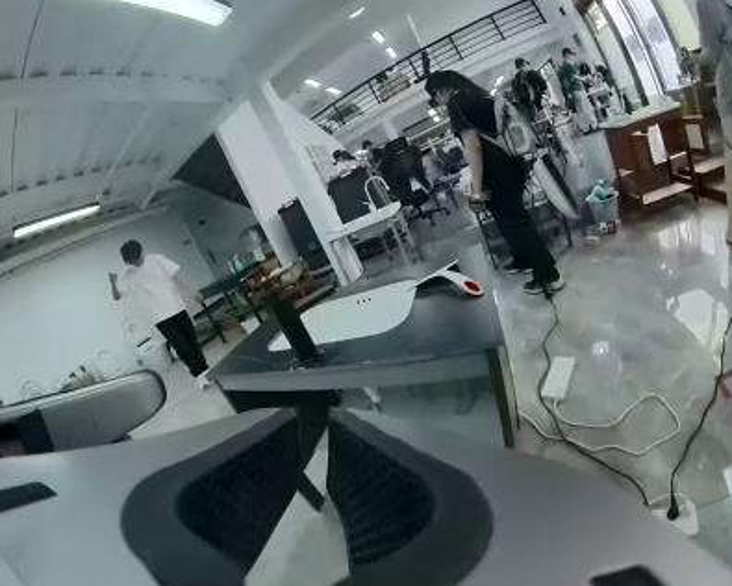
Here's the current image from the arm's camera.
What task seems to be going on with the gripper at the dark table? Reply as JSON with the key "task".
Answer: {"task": "approaching or handling the flat white object on the table"}
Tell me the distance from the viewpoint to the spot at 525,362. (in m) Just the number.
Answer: 1.30
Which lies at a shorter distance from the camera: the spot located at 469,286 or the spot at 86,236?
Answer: spot located at 469,286
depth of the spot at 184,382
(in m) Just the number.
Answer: 2.96
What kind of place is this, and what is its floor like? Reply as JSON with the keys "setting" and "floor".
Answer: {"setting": "large indoor workspace", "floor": "shiny grey"}
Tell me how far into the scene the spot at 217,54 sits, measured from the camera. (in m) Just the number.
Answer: 1.84
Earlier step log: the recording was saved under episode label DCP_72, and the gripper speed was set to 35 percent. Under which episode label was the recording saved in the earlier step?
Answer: DCP_72
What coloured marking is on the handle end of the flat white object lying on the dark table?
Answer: A red oval spot
